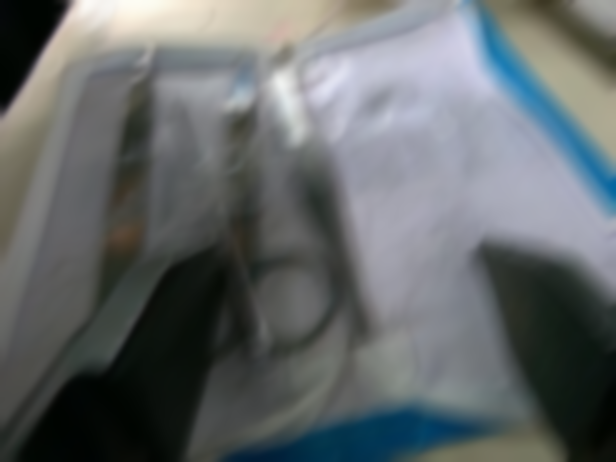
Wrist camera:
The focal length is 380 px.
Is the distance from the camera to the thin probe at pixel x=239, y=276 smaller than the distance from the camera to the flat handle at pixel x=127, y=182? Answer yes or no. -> yes
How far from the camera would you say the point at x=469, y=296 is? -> 0.099m
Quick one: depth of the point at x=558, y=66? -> 0.158m
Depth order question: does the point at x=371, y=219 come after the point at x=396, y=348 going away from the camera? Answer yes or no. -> yes
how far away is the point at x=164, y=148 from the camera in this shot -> 0.138m
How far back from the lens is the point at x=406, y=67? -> 0.162m
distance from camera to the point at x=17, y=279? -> 0.112m
